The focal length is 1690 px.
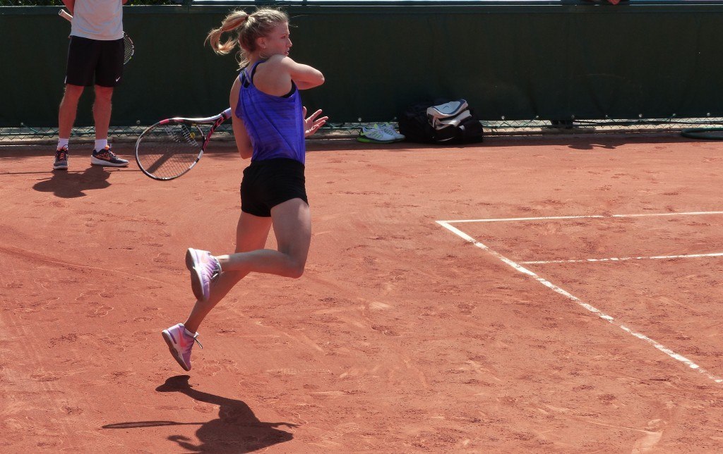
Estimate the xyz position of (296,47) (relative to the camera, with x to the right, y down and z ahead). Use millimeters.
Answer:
(-885, -2434, 22906)

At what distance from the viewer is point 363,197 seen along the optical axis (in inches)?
634

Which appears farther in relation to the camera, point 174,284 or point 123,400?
point 174,284

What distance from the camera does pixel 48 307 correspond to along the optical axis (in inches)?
395

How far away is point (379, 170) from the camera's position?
18781mm

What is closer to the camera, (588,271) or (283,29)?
(283,29)

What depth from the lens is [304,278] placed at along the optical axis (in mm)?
11461

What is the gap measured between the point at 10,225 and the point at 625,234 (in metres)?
4.97

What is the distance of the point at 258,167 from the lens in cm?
784

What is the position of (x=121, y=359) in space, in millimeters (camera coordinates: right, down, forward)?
(-1226, 675, 8625)

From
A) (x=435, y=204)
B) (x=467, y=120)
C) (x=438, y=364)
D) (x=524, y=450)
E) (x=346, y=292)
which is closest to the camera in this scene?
(x=524, y=450)

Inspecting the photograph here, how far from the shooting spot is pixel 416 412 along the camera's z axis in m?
7.54

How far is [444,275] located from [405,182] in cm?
590

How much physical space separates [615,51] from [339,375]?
1666cm

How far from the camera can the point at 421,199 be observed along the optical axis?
52.6ft

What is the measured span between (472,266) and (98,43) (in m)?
6.43

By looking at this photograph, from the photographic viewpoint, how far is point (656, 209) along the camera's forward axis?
1540 centimetres

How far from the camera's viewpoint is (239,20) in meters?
7.98

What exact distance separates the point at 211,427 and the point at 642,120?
1846cm

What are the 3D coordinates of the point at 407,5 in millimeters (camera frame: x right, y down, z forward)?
(635, -3047, 23203)

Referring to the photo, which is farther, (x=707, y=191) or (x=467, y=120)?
(x=467, y=120)

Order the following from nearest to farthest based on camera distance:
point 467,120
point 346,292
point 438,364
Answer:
point 438,364 < point 346,292 < point 467,120

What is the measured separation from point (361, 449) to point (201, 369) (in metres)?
1.83
